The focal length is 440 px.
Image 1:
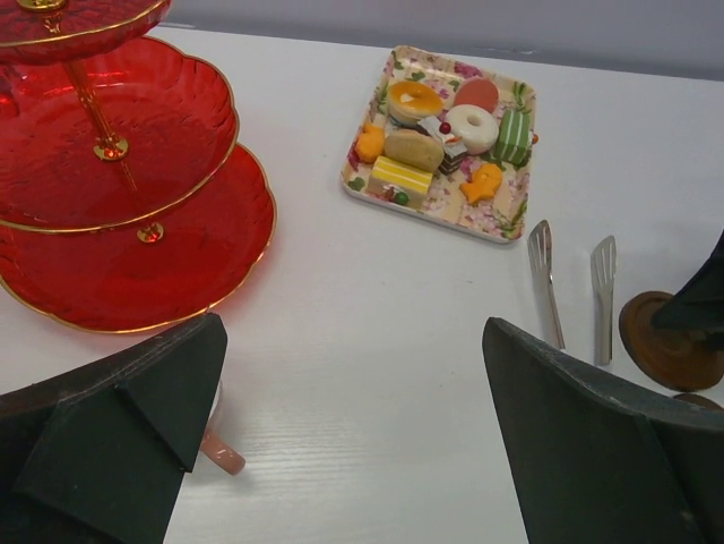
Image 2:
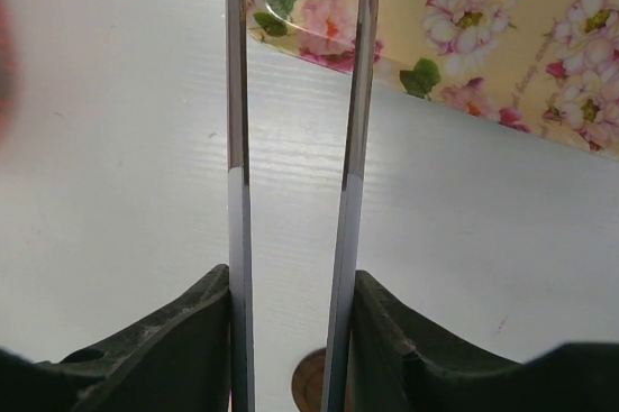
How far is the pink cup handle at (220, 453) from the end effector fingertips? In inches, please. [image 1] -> That's about 7.3 in.
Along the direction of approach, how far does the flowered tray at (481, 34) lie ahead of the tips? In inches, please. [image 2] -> Around 4.4 in forward.
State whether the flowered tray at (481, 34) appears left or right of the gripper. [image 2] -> The answer is right.
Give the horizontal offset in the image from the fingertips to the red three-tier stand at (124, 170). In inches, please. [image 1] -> Close to 7.1 in to the left.
